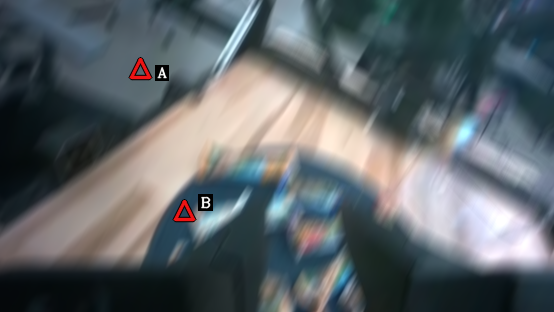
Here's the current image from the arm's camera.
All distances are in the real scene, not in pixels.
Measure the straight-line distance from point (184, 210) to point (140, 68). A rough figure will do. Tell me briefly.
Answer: 68 in or so.
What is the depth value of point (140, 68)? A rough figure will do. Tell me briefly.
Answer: 69 in from the camera.
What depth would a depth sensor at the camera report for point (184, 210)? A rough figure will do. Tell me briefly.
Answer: 13 in.
